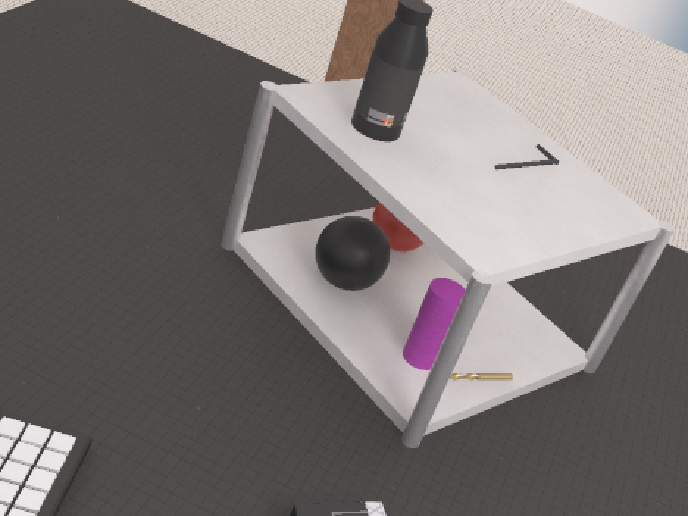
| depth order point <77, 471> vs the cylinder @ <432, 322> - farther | The cylinder @ <432, 322> |
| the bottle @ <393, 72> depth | 863 mm |
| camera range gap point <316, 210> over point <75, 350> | 282 mm |
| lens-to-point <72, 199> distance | 1018 mm |
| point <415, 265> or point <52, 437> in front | Point <52, 437> |
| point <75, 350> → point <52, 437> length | 118 mm |
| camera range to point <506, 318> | 1034 mm |
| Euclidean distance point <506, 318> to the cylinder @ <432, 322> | 164 mm |
